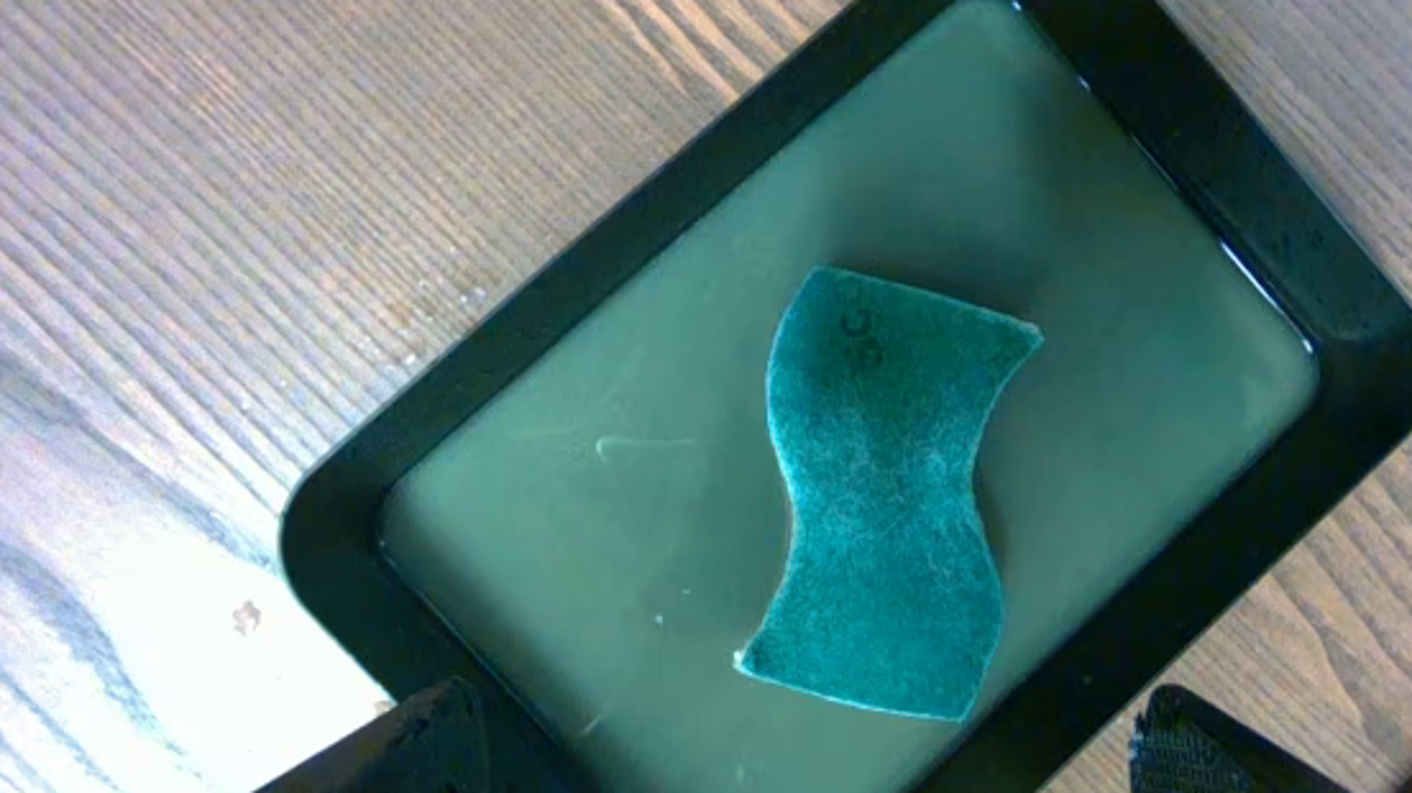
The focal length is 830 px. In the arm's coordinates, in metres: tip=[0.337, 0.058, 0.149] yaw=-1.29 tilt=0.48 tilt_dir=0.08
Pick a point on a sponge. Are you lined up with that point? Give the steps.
Sponge: at (883, 494)
Going straight down, the gripper lands at: (754, 555)
Offset right in the picture ≈ 0.034 m
Offset up in the picture ≈ 0.020 m
Picture right, in the arm's axes = (cos(yaw), sin(yaw)) = (cos(-1.29), sin(-1.29)) = (0.277, -0.961)
Picture up, in the arm's axes = (-sin(yaw), cos(yaw)) = (0.961, 0.277)
Move = offset right * picture right + offset up * picture up = 0.034 * (0.277, -0.961) + 0.020 * (0.961, 0.277) = (0.029, -0.027) m
Target = tip + move = (0.337, 0.058) + (0.029, -0.027) = (0.366, 0.031) m
Distance to move = sqrt(0.029^2 + (-0.027)^2) = 0.040 m
Lined up (within 0.02 m)? 0.040 >= 0.02, so no
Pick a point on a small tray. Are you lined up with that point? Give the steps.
Small tray: at (1241, 188)
Going straight down, the gripper lands at: (754, 555)
Offset right in the picture ≈ 0.141 m
Offset up in the picture ≈ 0.110 m
Picture right, in the arm's axes = (cos(yaw), sin(yaw)) = (cos(-1.29), sin(-1.29)) = (0.277, -0.961)
Picture up, in the arm's axes = (-sin(yaw), cos(yaw)) = (0.961, 0.277)
Move = offset right * picture right + offset up * picture up = 0.141 * (0.277, -0.961) + 0.110 * (0.961, 0.277) = (0.145, -0.105) m
Target = tip + move = (0.337, 0.058) + (0.145, -0.105) = (0.482, -0.047) m
Distance to move = sqrt(0.145^2 + (-0.105)^2) = 0.179 m
Lined up (within 0.02 m)? 0.179 >= 0.02, so no
